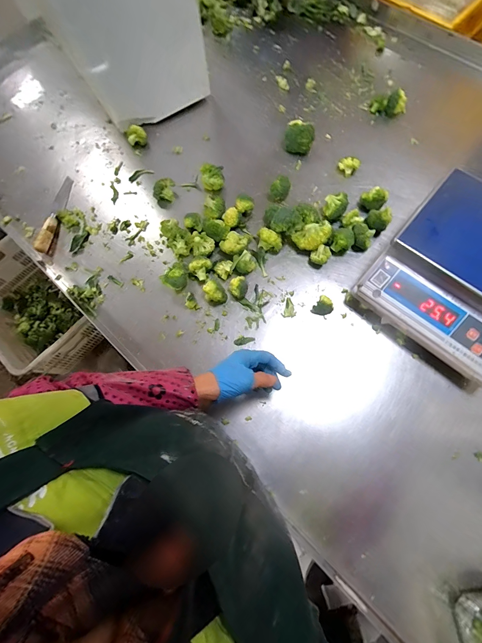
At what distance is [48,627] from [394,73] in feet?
3.639

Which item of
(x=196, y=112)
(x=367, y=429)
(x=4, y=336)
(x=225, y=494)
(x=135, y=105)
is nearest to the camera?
(x=225, y=494)

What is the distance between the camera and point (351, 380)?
54.9 cm

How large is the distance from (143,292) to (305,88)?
0.671 m

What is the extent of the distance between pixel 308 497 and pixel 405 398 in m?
0.243

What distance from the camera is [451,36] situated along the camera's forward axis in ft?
2.558

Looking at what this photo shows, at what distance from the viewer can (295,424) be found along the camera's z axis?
1.747 feet

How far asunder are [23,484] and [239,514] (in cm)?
15.8

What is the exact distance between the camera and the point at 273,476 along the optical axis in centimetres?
50.8

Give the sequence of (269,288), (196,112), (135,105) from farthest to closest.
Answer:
1. (196,112)
2. (135,105)
3. (269,288)

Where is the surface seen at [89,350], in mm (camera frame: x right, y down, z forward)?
(-684, 131, 1346)

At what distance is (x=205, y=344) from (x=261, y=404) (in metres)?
0.156

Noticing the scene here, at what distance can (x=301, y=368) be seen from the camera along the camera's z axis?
560mm

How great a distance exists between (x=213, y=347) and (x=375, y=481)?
14.34 inches

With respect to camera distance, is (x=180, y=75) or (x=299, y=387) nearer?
(x=299, y=387)

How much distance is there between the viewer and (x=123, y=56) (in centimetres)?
60.2

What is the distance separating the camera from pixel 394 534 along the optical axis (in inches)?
19.24

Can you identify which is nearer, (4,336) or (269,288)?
(269,288)

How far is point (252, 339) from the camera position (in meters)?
0.580

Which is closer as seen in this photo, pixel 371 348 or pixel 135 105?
pixel 371 348

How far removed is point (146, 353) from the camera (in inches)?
22.67

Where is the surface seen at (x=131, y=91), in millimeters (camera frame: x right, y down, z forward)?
(-242, -508, 657)

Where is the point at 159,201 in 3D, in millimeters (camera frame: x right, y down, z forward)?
(-186, -275, 683)
